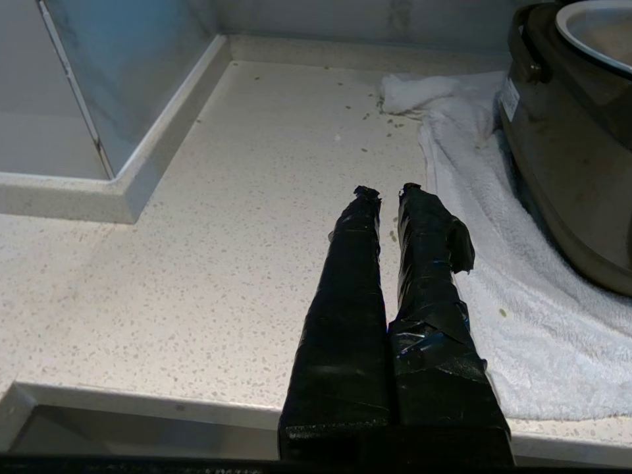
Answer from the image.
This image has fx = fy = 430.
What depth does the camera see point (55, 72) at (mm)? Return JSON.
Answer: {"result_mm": 356}
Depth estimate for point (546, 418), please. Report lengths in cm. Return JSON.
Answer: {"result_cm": 30.6}
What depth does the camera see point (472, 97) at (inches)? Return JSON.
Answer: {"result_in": 24.5}
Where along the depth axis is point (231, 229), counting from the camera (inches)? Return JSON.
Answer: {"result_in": 17.7}
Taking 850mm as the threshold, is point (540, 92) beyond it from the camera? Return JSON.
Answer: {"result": false}
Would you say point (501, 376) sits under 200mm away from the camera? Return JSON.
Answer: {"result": false}
